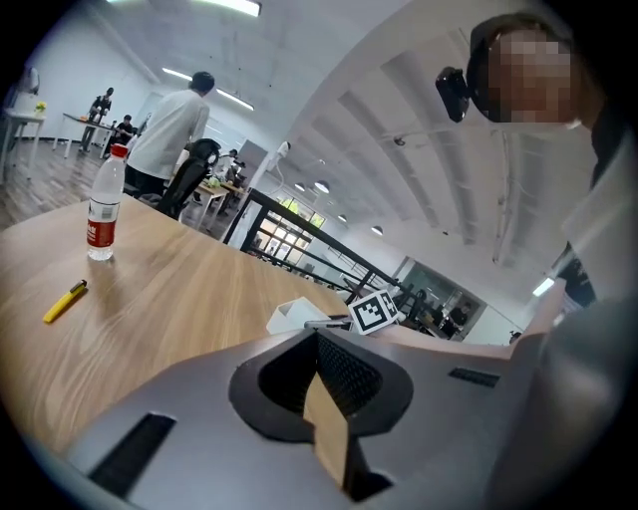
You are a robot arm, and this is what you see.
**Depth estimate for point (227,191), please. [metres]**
Its depth is about 2.064 metres.

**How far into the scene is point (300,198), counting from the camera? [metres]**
Point (300,198) sits about 5.480 metres away.

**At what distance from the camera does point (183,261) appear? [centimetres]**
Point (183,261) sits about 33.6 centimetres away.

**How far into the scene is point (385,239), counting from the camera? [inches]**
203.0 inches or so.

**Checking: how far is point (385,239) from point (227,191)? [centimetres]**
Straight line: 498.8 centimetres.

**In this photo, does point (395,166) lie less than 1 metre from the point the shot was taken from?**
No.

